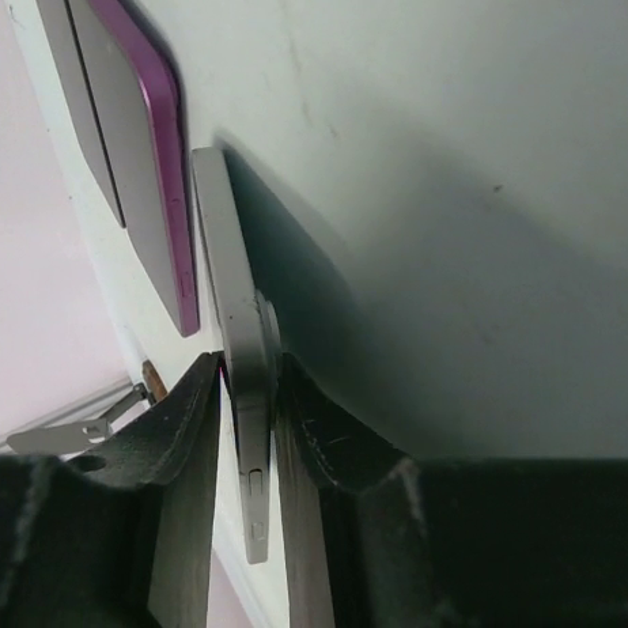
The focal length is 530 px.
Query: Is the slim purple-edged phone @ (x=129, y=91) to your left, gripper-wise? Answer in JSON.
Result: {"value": true}
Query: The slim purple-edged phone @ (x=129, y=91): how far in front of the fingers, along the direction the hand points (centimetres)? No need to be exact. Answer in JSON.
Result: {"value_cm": 6}
